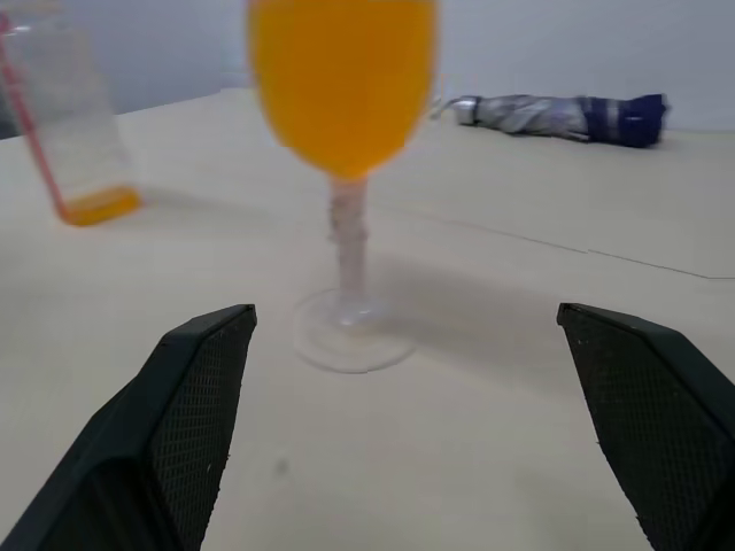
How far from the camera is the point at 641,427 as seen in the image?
7.3 cm

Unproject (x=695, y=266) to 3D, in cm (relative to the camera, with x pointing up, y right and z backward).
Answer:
(0.7, 19.5, -25.9)

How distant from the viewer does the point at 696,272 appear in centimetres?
25.3

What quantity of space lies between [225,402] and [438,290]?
0.174 meters

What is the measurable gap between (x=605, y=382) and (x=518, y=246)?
0.213 meters

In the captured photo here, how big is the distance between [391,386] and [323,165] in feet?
0.299

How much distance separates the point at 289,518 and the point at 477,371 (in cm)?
9.6

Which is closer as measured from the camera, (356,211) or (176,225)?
(356,211)

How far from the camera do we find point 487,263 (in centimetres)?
26.8

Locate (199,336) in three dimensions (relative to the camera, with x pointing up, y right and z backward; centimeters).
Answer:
(-1.0, -2.6, -7.5)

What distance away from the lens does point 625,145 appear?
46.8cm

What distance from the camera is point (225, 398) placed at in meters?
0.082

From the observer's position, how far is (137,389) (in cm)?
6.4

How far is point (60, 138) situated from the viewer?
0.309 metres

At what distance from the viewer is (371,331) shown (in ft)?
0.712

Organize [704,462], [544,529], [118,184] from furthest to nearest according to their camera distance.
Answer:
[118,184], [544,529], [704,462]

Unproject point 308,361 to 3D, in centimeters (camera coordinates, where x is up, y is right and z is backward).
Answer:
(-3.6, -2.2, -20.1)

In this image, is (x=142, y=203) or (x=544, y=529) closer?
(x=544, y=529)

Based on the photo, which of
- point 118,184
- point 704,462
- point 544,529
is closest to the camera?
point 704,462

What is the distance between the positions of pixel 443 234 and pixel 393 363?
0.131m

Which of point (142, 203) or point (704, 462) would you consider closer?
point (704, 462)

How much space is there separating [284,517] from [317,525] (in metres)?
0.010

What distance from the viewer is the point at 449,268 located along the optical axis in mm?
263
